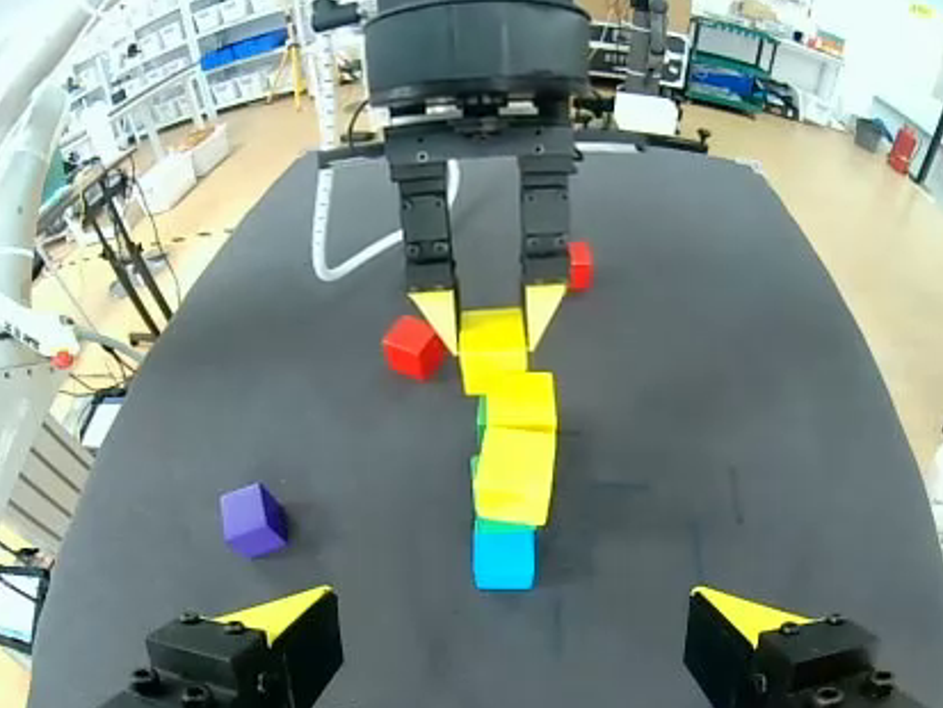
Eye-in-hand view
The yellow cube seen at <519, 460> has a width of 3.1 cm.
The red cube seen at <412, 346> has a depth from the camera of 31.4 cm.
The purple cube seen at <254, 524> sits 23.3 cm from the camera.
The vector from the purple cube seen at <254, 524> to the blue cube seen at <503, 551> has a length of 14.0 cm.
